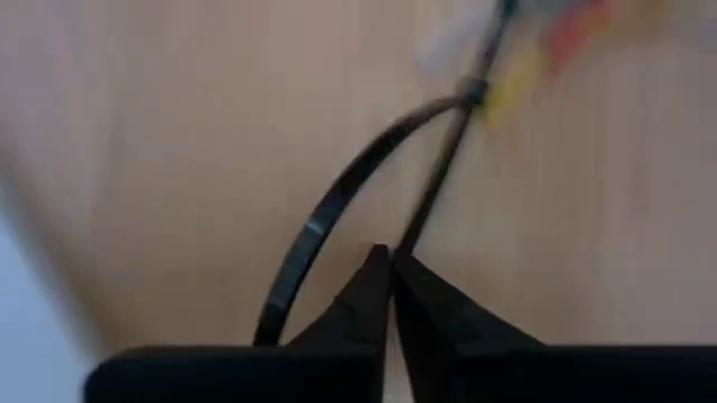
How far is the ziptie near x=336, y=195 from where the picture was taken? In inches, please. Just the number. 3.9
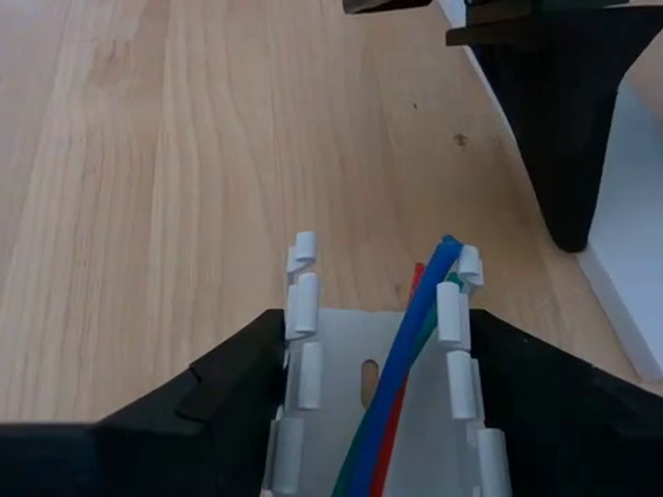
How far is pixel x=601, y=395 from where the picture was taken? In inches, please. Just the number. 2.5
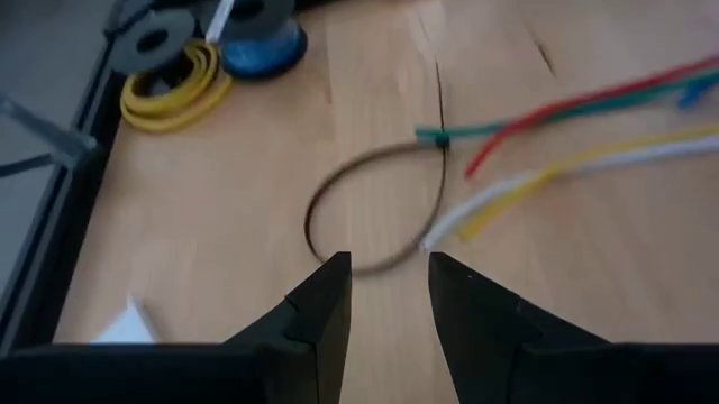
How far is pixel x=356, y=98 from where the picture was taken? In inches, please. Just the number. 8.9
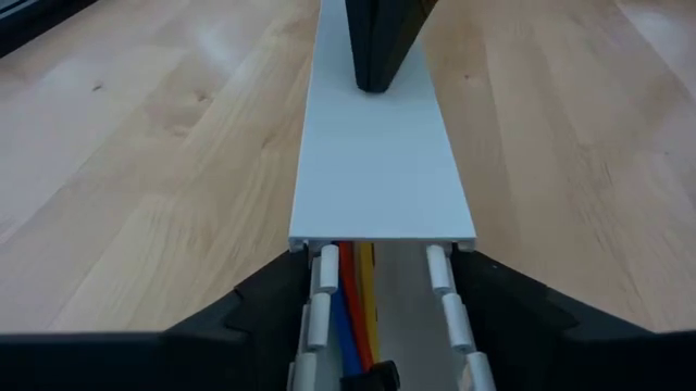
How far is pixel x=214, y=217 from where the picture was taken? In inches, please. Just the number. 6.1
